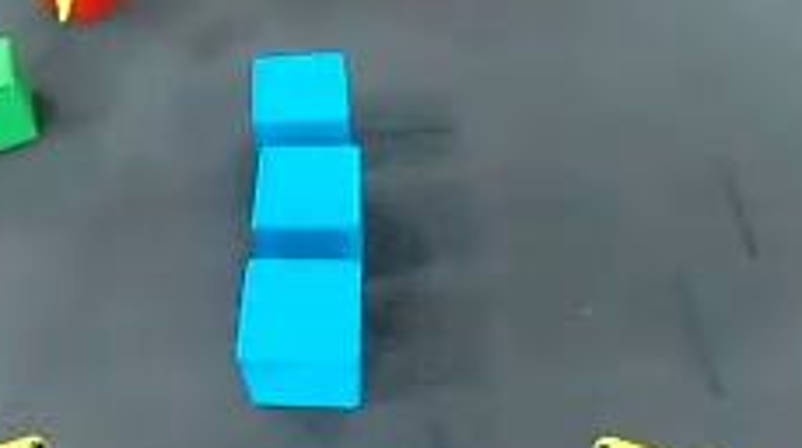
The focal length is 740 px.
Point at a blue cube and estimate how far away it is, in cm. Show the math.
Location: (299, 302)
Edge pixels: (301, 260), (301, 407)
Size in the image = 407 − 260 = 147 px
Physical size ≈ 3.9 cm
Depth = focal length × physical size ÷ size in the image = 740 × 3.9 ÷ 147 = 19.6 cm
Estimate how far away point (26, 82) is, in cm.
27.1
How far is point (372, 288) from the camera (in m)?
0.220
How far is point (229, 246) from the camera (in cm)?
23.2
